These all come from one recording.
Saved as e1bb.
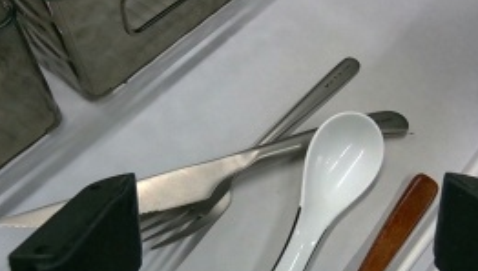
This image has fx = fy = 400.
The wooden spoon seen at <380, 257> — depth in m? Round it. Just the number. 0.20
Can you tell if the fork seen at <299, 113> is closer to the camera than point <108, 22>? No.
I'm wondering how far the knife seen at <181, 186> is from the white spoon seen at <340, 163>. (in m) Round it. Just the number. 0.09
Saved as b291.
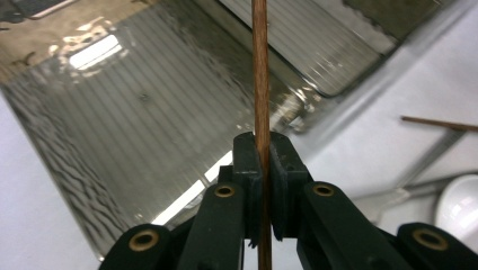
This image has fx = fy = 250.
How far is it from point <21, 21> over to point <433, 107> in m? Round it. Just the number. 0.47
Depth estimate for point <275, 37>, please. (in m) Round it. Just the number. 0.28
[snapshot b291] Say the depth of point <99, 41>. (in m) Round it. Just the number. 0.27
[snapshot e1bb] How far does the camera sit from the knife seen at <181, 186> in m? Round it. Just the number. 0.20
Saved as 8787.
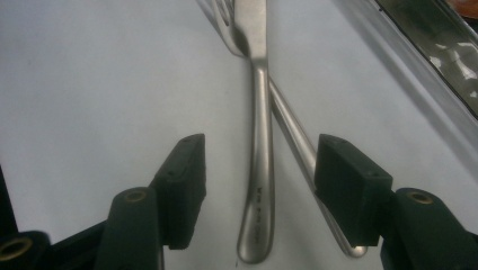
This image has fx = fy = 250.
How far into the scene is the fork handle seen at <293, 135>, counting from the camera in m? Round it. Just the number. 0.15
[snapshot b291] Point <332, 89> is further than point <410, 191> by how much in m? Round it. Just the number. 0.05
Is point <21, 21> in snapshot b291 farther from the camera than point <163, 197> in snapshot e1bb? Yes.
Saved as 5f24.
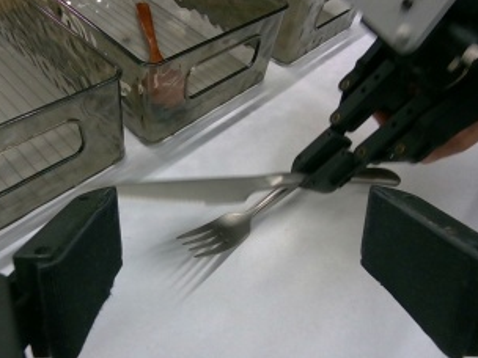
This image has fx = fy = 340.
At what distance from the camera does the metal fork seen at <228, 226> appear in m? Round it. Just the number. 0.24
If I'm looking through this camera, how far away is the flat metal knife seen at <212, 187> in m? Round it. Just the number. 0.25
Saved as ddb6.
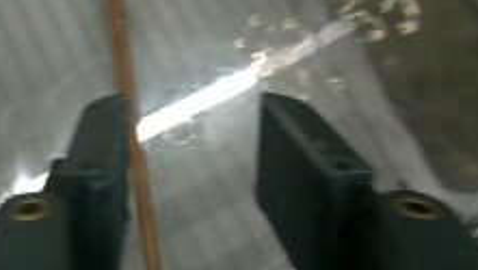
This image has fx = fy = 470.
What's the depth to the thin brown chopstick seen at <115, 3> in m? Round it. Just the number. 0.19
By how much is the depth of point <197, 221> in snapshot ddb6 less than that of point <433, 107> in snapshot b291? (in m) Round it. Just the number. 0.08
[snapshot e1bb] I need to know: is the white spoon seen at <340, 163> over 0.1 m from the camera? Yes.
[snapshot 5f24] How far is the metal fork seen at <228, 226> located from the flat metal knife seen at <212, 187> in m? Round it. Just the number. 0.03
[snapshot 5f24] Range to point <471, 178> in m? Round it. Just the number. 0.32
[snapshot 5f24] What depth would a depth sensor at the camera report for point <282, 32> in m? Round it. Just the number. 0.34
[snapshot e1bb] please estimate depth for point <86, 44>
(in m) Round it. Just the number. 0.21
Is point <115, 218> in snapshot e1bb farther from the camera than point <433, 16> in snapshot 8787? No.
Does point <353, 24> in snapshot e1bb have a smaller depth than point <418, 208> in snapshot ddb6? No.
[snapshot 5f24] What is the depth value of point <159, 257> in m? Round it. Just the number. 0.21
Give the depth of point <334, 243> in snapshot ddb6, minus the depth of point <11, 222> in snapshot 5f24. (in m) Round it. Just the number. -0.12
